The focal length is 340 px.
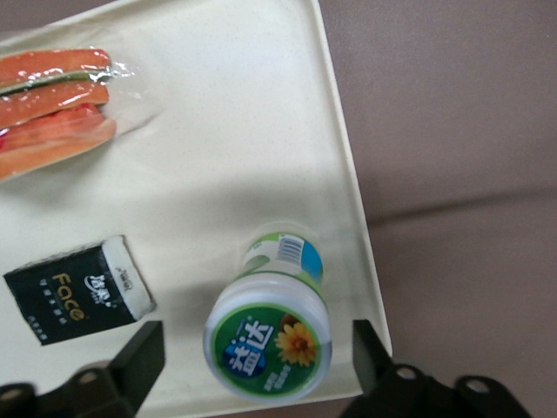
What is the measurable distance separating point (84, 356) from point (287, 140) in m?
0.22

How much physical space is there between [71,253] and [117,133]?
79mm

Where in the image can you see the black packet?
(78, 301)

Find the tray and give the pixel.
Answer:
(244, 175)

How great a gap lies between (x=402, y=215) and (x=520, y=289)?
90 millimetres

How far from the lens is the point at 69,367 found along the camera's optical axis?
25.1 cm

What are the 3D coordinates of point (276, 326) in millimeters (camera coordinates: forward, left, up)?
(135, 2, -47)

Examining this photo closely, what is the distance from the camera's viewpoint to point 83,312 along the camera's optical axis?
8.09 inches

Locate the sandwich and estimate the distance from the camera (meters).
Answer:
[54,109], 0.164 meters

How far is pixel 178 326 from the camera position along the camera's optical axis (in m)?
0.23

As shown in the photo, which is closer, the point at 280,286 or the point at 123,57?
the point at 280,286

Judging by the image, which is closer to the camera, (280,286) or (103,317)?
(280,286)

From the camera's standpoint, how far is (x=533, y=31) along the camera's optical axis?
0.570ft

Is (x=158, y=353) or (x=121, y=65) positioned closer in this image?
(x=158, y=353)

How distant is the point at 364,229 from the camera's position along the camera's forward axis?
201 millimetres

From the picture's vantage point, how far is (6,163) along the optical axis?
14.9 cm

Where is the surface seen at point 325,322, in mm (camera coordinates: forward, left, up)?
(138, -18, -46)

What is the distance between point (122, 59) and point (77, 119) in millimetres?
46

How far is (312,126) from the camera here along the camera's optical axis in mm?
193

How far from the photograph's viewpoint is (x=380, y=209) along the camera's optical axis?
0.669 feet
